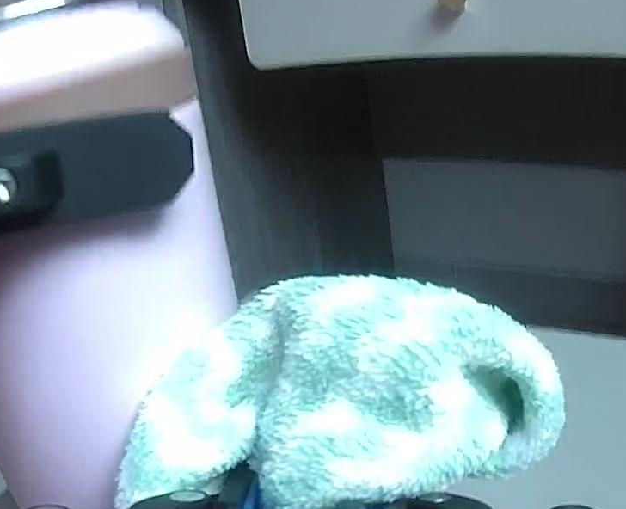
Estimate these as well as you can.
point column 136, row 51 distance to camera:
131 mm
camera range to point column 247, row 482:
109 mm
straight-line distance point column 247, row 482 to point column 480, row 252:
1341 mm
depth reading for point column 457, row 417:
101 mm
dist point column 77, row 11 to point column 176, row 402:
86 mm
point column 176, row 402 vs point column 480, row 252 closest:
point column 176, row 402
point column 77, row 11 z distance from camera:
126 mm
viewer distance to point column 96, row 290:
133 mm
